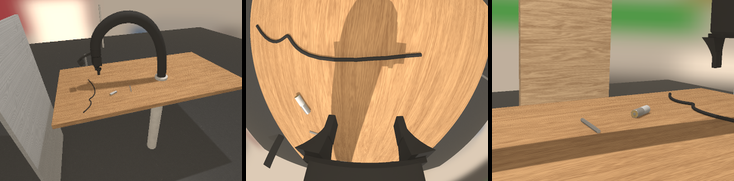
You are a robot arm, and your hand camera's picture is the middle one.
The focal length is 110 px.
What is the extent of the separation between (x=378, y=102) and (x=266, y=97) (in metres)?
0.317

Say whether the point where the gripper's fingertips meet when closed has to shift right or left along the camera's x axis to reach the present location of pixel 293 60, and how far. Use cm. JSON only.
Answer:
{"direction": "left", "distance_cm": 14.0}

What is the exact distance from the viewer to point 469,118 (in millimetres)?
1520

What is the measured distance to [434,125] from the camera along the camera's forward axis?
0.266 meters

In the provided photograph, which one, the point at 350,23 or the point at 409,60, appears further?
the point at 409,60

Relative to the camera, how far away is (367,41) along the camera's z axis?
0.502 ft

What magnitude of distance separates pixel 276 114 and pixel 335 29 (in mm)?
313

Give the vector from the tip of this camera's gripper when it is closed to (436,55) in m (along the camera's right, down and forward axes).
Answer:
(0.132, -0.098, 0.052)

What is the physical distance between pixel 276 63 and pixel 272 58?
0.063 feet

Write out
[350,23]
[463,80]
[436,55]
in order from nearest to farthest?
1. [350,23]
2. [436,55]
3. [463,80]

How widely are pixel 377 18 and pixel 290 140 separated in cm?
49.8

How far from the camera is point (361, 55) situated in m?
0.165

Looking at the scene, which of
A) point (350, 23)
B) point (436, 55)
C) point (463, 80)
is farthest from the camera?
point (463, 80)

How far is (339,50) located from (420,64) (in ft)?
0.475

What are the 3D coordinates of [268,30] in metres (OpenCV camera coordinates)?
(-0.203, -0.125, 0.123)

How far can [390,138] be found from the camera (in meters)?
0.288

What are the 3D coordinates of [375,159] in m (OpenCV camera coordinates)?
(0.037, 0.288, 0.373)

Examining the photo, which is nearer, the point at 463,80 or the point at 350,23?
the point at 350,23

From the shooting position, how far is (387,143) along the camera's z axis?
30.3cm

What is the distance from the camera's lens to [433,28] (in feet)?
0.441

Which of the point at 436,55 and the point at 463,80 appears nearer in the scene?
the point at 436,55

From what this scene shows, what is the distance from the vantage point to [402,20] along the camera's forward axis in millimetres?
133

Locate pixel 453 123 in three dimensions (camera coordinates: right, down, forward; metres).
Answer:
(0.307, 0.116, 0.271)

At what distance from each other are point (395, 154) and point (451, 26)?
441 millimetres

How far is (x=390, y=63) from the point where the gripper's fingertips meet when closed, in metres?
0.109

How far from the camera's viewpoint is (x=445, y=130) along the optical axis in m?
0.287
